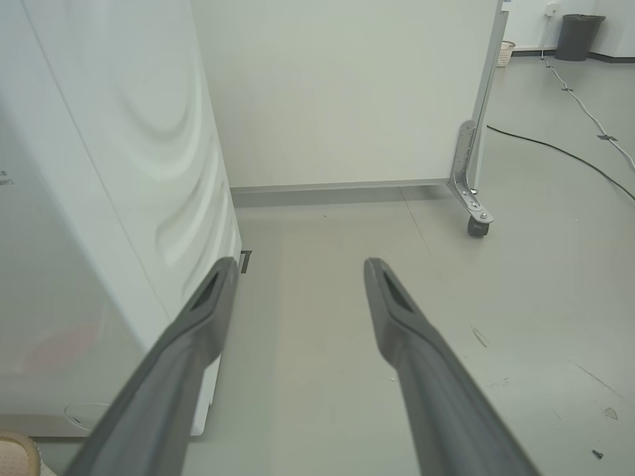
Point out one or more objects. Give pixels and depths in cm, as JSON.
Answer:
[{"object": "white wheeled panel", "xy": [352, 92], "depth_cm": 79.6}]

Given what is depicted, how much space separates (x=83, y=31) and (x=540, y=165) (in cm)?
133.0

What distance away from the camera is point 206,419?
1.572 feet

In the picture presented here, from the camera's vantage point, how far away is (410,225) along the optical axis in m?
0.904

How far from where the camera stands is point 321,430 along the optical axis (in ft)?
1.540

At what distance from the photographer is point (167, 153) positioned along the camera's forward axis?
1.285ft

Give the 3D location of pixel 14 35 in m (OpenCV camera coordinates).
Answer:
(-0.177, -0.120, 0.174)

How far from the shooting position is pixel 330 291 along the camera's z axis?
27.89 inches

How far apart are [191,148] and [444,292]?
1.855 ft

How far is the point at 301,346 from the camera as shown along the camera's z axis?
1.951ft

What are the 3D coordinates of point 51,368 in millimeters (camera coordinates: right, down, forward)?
(-288, 141, 310)

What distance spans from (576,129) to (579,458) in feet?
4.804

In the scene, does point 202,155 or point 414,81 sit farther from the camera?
point 414,81

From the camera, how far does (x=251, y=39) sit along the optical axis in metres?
0.719

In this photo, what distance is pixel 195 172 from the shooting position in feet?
1.639

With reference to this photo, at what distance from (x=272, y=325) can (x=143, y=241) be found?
1.235 feet

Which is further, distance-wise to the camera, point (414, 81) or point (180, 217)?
point (414, 81)

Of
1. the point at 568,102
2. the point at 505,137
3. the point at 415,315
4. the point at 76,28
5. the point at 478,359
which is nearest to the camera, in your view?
the point at 415,315
